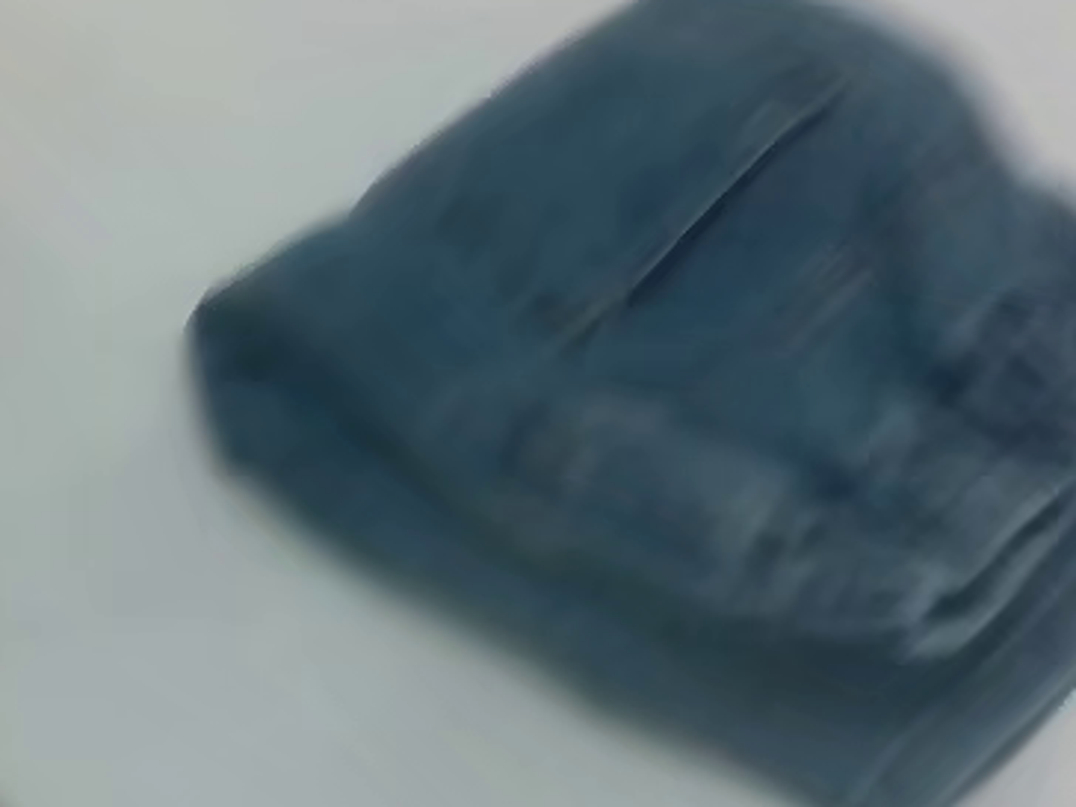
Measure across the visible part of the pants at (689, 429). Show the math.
Physical span ≈ 21.4 cm
Endpoints: (515, 649), (961, 89)
Span in pixels = √((961 - 515)² + (649 - 89)²) = 716 px
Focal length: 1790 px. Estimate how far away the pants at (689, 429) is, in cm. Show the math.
Depth = focal length × physical span / span in pixels = 1790 × 21.4 / 716 = 53.5 cm
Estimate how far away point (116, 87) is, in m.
0.668
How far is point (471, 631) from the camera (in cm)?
51.5
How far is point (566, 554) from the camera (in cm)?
49.7
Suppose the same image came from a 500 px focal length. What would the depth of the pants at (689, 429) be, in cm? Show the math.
Depth = focal length × physical span / span in pixels = 500 × 21.4 / 716 = 14.9 cm
